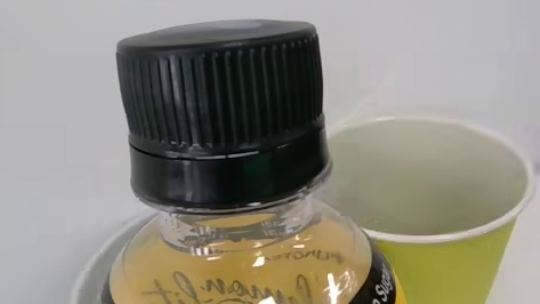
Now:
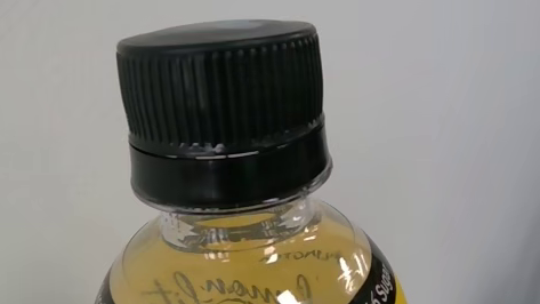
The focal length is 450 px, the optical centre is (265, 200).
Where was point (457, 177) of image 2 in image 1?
out of view
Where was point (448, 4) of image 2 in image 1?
out of view
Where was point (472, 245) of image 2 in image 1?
out of view
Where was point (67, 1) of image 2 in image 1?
out of view
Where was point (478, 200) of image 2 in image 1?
out of view
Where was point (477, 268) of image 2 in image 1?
out of view
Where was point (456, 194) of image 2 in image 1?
out of view
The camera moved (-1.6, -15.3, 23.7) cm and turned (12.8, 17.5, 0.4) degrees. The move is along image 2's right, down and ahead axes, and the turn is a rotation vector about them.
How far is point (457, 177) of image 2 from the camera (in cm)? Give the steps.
In image 1: out of view, so can't triangulate
Depth ≈ 42.3 cm
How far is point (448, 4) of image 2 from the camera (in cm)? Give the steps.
In image 1: out of view, so can't triangulate
Depth ≈ 31.5 cm
